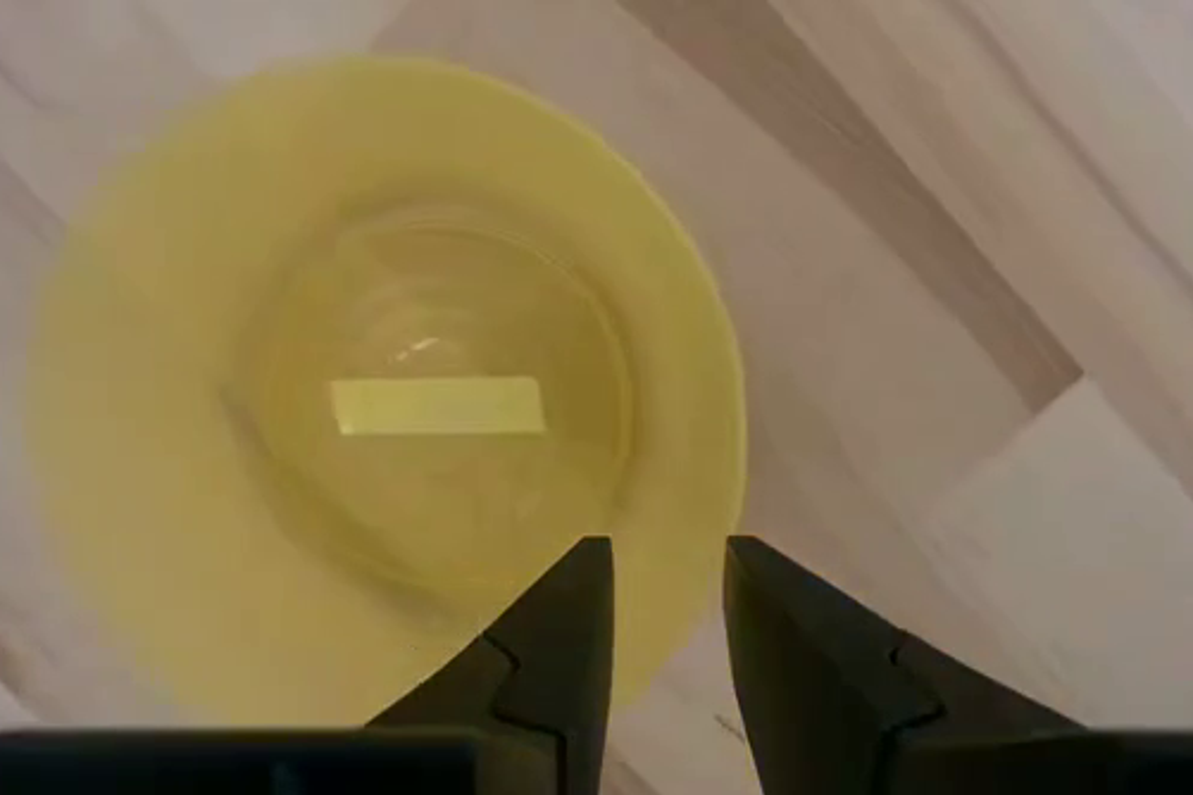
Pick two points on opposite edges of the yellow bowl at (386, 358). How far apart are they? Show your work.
Physical size ≈ 16.1 cm
Edges: (29, 419), (735, 356)
Size in pixels = √((735 - 29)² + (419 - 356)²) = 709 px
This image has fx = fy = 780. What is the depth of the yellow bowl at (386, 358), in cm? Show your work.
Distance = focal length × physical size / size in pixels = 780 × 16.1 / 709 = 17.7 cm
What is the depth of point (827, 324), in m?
0.166
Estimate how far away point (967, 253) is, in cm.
16.3
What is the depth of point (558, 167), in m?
0.164
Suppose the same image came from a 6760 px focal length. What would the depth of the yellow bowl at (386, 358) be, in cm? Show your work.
Distance = focal length × physical size / size in pixels = 6760 × 16.1 / 709 = 153.5 cm
